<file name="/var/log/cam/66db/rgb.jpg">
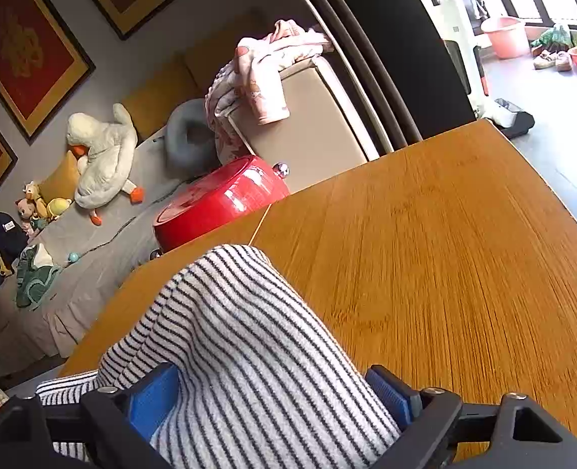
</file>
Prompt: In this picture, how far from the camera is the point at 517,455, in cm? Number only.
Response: 5.4

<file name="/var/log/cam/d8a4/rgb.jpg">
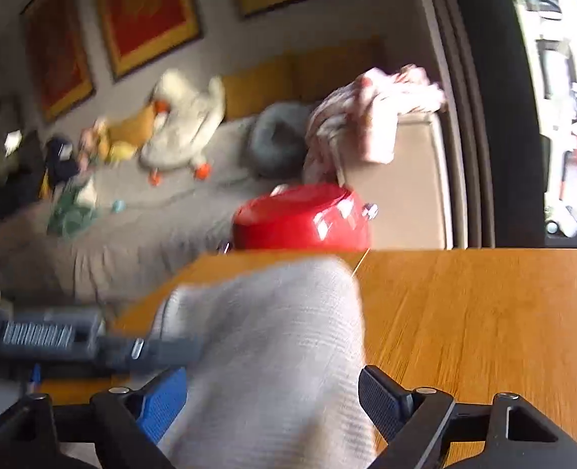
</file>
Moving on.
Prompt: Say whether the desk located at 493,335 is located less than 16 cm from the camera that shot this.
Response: nope

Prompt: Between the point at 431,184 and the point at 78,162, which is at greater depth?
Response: point at 78,162

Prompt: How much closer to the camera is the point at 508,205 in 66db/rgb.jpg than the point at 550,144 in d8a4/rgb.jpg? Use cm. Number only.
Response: 109.4

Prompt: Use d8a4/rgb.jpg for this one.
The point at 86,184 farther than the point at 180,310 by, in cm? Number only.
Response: 180.6

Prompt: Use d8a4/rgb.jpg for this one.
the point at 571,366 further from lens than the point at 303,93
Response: nope

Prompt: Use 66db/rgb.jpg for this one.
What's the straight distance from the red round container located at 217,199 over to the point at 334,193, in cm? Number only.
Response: 25.5

